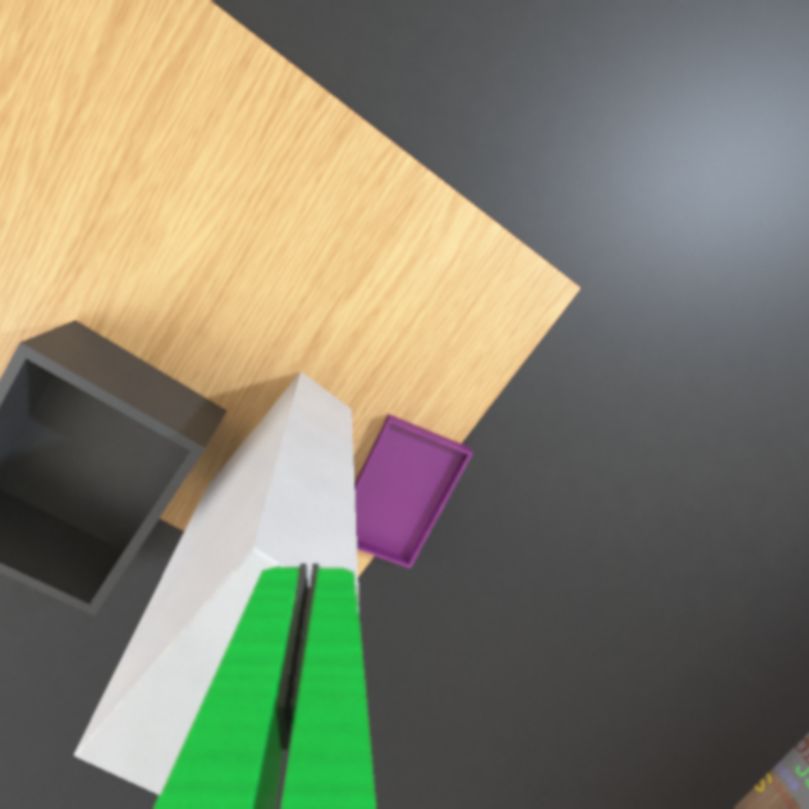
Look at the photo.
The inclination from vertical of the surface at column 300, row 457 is 0 deg.
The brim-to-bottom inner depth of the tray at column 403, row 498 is 8 millimeters.
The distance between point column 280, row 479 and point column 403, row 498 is 167 millimeters.
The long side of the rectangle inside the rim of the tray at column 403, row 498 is 85 millimeters.
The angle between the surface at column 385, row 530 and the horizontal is 0 deg.
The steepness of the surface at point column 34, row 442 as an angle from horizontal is 0 deg.
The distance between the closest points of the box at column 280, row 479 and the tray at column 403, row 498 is 21 millimeters.
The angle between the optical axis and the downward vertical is 20 deg.
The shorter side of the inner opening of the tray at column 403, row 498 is 53 millimeters.
